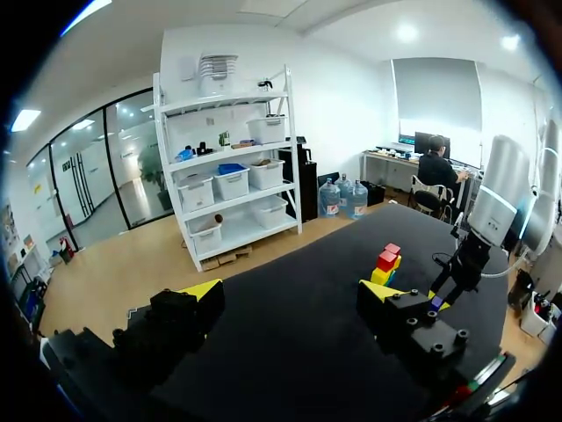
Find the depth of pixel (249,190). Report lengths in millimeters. About 1599 mm.
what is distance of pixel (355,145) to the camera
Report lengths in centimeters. About 249.0 cm.
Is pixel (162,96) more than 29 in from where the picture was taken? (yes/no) Yes.
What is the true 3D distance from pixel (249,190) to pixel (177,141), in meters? About 0.871 m.
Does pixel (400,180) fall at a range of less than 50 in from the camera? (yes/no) No.
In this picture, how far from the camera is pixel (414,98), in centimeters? About 203.6 cm.
